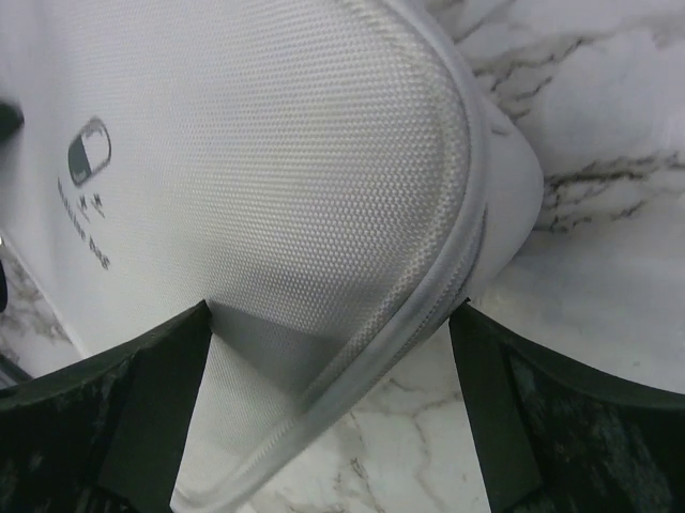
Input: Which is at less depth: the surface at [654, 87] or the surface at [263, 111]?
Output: It looks like the surface at [263, 111] is nearer.
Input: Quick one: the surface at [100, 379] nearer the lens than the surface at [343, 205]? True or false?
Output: true
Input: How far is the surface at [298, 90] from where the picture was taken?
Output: About 4 in from the camera.
